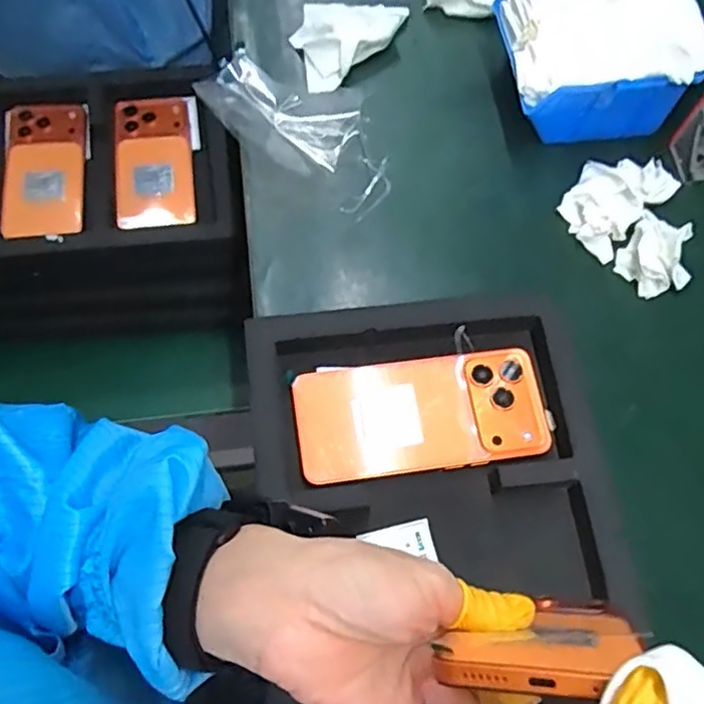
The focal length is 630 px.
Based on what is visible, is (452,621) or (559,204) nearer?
(452,621)

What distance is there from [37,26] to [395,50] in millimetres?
502

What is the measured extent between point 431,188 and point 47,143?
15.74 inches

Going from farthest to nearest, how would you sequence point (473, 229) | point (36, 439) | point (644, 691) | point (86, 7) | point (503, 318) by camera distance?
point (86, 7) → point (473, 229) → point (503, 318) → point (36, 439) → point (644, 691)

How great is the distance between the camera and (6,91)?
667 millimetres

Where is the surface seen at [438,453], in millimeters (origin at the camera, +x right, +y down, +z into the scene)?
(56, 68, 406)

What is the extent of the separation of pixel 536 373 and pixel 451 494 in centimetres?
10.3

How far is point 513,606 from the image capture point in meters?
0.268

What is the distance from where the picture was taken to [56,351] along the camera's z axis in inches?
26.56

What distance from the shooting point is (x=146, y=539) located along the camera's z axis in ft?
0.805

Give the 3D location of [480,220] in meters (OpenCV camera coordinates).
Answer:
(0.101, -0.100, 0.510)

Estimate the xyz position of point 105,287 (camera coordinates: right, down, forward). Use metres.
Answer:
(-0.249, -0.062, 0.641)

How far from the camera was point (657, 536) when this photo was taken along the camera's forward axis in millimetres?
418

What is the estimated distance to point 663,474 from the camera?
0.432 m

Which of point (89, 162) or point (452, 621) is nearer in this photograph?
point (452, 621)

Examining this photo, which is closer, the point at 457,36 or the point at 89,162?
the point at 457,36

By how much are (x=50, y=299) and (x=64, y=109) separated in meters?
0.196

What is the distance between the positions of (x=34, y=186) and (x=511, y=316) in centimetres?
48.1

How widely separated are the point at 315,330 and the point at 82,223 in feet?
1.095

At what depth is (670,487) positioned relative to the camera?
42.9 centimetres

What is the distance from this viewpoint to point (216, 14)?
80.5 cm

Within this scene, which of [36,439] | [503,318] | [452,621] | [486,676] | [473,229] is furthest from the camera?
[473,229]

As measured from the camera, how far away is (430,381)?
1.392 ft
